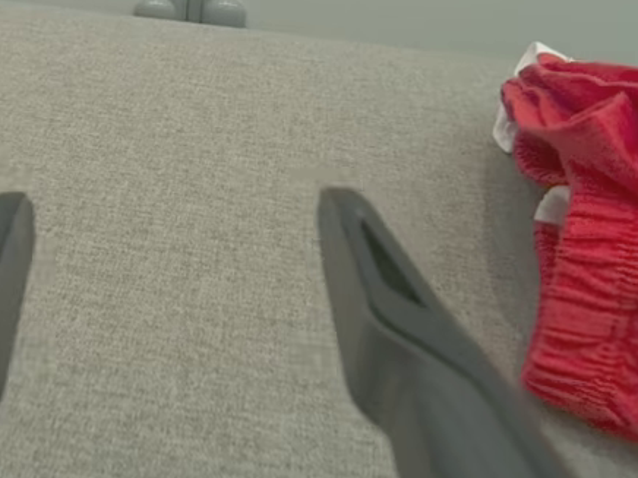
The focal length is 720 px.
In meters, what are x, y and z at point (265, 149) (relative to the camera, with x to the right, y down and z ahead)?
(-0.018, -0.031, 0.249)

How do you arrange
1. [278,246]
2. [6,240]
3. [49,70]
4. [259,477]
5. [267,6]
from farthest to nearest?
[267,6], [49,70], [278,246], [259,477], [6,240]

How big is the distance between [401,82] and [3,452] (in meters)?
0.221

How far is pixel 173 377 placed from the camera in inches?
6.88

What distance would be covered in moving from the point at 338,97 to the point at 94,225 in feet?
0.410

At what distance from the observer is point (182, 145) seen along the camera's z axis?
0.794ft

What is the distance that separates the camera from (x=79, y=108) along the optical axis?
248mm

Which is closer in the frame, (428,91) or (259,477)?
(259,477)

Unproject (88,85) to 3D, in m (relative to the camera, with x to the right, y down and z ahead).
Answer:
(-0.087, -0.058, 0.261)

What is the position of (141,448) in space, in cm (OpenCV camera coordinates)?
(-3.9, 4.7, 16.1)

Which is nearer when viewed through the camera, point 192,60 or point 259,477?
point 259,477

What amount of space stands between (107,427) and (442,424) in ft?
0.344

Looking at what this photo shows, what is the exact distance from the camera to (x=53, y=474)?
151 millimetres

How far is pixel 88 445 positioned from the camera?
6.21 inches

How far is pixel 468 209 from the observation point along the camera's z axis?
24.8 centimetres

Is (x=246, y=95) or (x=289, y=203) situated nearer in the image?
(x=289, y=203)

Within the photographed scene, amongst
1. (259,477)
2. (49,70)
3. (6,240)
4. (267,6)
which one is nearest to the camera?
(6,240)

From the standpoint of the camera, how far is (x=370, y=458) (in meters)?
0.174

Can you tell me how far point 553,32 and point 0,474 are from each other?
599 mm

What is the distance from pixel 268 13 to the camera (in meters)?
0.612

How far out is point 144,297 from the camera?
19.0 cm

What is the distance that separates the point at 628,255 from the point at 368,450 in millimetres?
70
